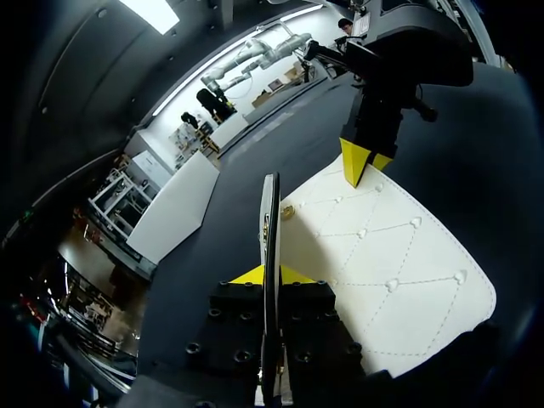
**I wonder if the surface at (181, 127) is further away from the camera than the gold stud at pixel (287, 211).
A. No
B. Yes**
B. Yes

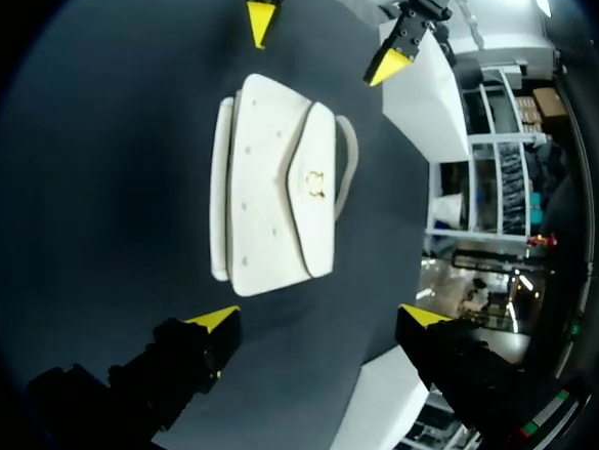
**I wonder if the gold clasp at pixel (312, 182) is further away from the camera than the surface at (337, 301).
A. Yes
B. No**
B. No

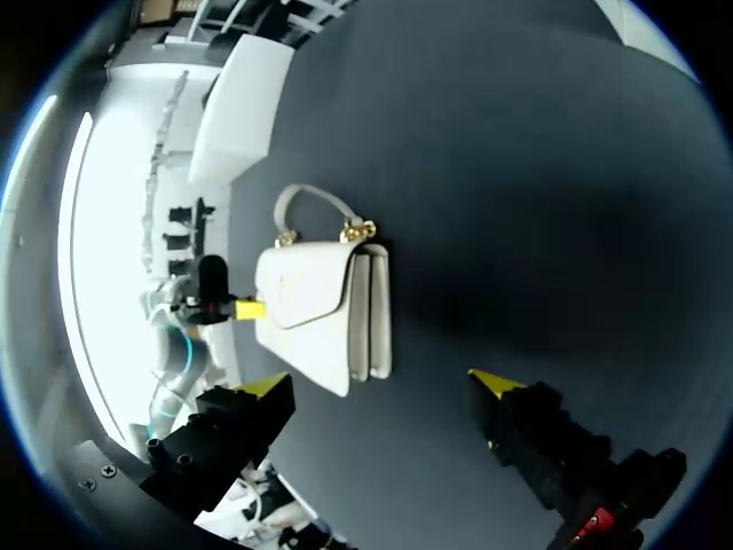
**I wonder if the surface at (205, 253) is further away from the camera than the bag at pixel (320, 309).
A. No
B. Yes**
B. Yes

